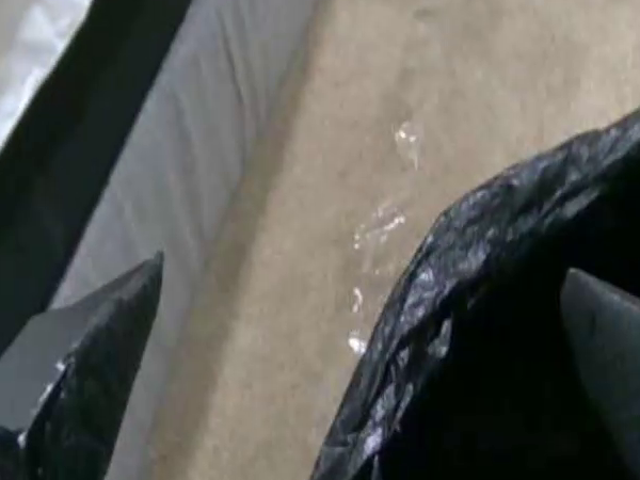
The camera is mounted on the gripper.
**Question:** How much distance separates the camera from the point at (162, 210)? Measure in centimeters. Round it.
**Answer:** 47 cm

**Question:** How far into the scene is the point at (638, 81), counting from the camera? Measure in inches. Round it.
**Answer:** 24 in

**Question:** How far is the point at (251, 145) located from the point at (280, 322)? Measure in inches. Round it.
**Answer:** 7 in

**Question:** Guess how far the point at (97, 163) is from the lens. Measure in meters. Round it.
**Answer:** 0.38 m

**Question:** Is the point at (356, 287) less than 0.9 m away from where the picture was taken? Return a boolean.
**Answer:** true

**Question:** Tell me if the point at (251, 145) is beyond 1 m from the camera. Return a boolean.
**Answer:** false

